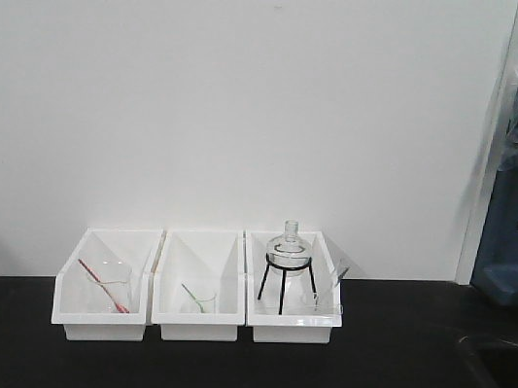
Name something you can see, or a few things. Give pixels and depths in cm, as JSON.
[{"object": "blue metal frame", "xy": [505, 269], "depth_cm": 94.9}, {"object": "round glass flask", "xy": [291, 249], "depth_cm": 83.4}, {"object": "red stirring rod", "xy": [113, 299], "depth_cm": 90.7}, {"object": "small beaker in middle bin", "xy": [196, 303], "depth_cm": 89.5}, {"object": "glass beaker in left bin", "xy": [116, 276], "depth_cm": 98.3}]
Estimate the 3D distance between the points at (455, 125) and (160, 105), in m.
0.542
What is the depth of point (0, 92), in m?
0.872
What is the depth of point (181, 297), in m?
0.944
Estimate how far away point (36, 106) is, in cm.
88.0
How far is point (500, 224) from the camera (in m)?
0.921
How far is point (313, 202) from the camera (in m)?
0.941
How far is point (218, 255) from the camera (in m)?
0.983
